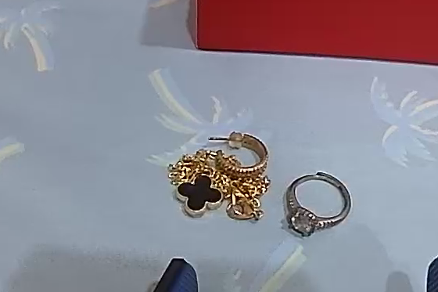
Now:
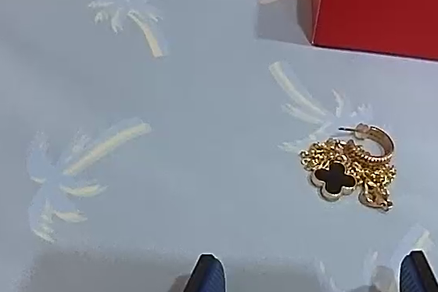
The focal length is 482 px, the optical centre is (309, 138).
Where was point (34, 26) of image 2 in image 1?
out of view
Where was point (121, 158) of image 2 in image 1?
out of view
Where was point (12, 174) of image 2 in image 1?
out of view
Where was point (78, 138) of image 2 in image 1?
out of view
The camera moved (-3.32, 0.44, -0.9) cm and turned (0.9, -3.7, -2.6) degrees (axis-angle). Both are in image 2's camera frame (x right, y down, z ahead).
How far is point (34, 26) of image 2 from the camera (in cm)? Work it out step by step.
In image 1: out of view, so can't triangulate
Depth by eye ≈ 18.9 cm
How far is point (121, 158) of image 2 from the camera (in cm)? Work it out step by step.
In image 1: out of view, so can't triangulate
Depth by eye ≈ 15.1 cm
